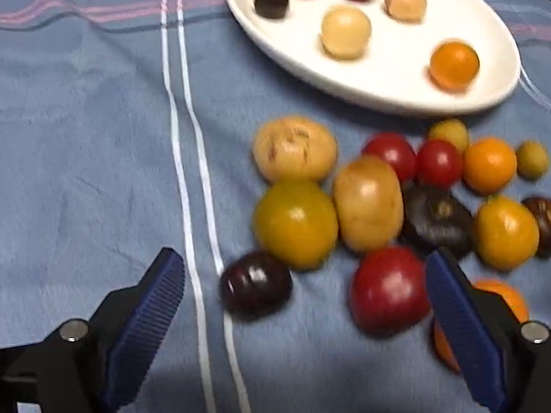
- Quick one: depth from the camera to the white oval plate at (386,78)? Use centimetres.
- 28.0 cm
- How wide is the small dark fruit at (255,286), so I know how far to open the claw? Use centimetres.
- 3.1 cm
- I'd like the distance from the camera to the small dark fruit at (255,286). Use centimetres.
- 15.3 cm
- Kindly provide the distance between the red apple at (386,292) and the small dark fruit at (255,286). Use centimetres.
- 5.4 cm
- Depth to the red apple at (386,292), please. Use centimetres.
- 15.1 cm
